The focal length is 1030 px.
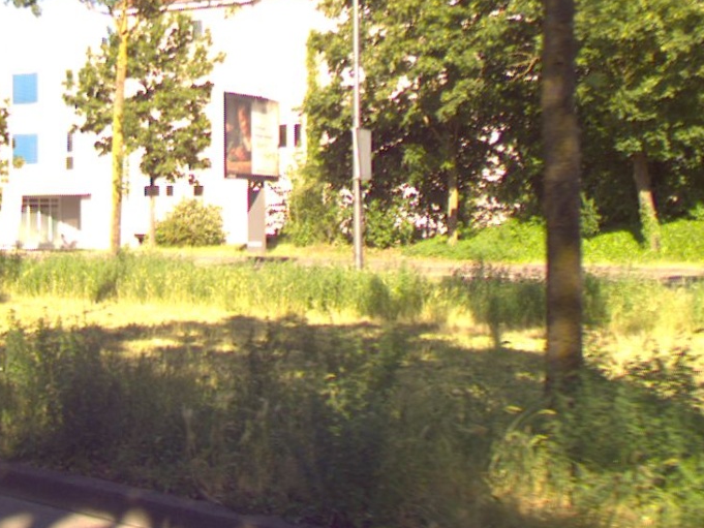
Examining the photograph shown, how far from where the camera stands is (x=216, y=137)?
33.4m

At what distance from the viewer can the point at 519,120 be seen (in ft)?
107

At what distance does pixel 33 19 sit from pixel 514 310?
1062 centimetres

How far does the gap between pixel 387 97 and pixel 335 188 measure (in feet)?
20.0

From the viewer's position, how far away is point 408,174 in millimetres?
35351

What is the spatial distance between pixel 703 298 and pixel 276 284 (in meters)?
5.32

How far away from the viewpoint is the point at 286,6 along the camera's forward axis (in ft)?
171

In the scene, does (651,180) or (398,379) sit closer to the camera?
(398,379)

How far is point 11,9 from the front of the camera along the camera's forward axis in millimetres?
19087

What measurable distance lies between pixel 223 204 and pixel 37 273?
37077mm

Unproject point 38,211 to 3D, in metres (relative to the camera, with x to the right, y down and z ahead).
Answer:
(-17.48, -2.80, 56.09)

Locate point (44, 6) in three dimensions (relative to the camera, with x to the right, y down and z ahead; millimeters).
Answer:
(-5676, -4692, 18481)

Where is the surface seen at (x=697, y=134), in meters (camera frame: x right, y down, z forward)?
(7.72, -2.99, 26.60)

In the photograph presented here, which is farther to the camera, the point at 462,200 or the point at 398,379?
the point at 462,200

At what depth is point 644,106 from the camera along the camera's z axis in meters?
26.2

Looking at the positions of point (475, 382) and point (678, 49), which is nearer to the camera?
point (475, 382)

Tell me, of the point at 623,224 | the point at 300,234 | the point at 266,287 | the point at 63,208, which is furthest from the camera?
the point at 63,208

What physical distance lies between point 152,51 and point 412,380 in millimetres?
30318

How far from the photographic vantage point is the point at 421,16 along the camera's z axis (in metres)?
30.5

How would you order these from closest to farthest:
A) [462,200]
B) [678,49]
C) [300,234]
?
[678,49]
[462,200]
[300,234]

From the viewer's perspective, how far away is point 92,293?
54.1 ft

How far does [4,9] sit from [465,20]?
13.4 m

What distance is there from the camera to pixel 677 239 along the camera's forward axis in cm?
2888
